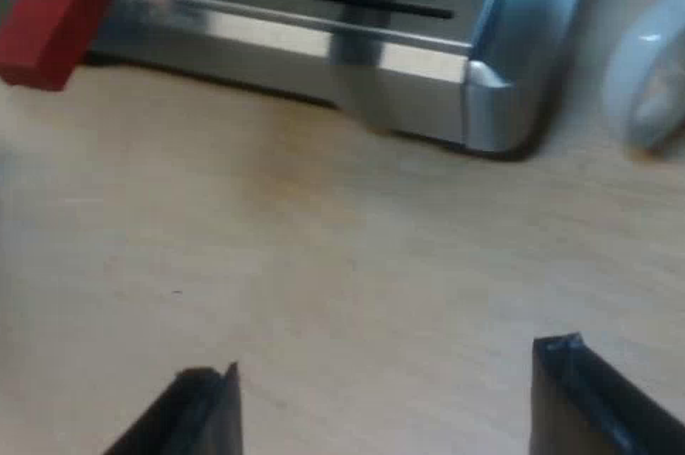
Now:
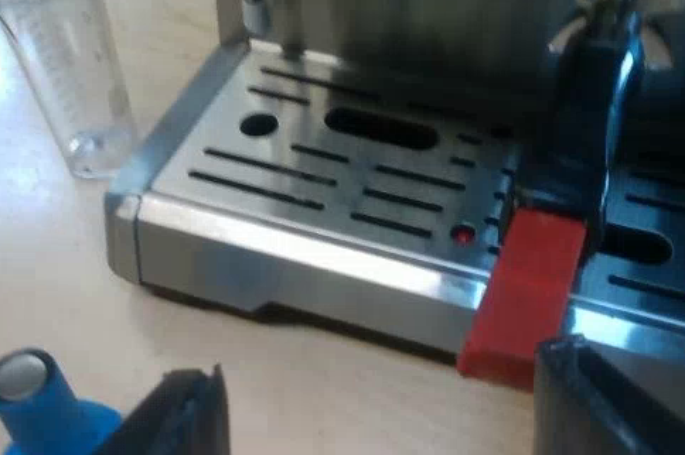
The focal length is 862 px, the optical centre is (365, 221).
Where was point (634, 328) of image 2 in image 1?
[322, 36]
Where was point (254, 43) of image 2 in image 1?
out of view
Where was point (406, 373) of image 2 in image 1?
[197, 97]
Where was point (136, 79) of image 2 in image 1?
out of view
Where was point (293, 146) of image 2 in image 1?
out of view
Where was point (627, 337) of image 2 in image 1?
[317, 45]
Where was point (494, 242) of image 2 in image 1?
out of view
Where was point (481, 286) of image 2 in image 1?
[210, 13]
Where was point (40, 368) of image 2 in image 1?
out of view
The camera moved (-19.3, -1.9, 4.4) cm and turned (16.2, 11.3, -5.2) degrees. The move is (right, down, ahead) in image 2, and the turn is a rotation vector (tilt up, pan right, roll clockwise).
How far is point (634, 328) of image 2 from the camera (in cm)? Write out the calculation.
Match in image 1: (322, 36)
Lens distortion: small
With the camera's turn undone = (322, 36) rotated by (-16.2, -11.3, 5.2) degrees = (156, 270)
Disparity in x = 156 - 634 = -478 px
Pixels from centre = 156 - 365 = -209 px
Depth = (focal length * move right - pixels from centre * move ahead) / disparity = (862 * (-19.3) - (-209) * 4.4) / (-478) = (-16636.6 - (-919.6)) / (-478) = -15717 / (-478) = 32.9 cm
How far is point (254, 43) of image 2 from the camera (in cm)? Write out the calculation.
Match in image 1: out of view, so can't triangulate
Estimated depth ~ 45.5 cm
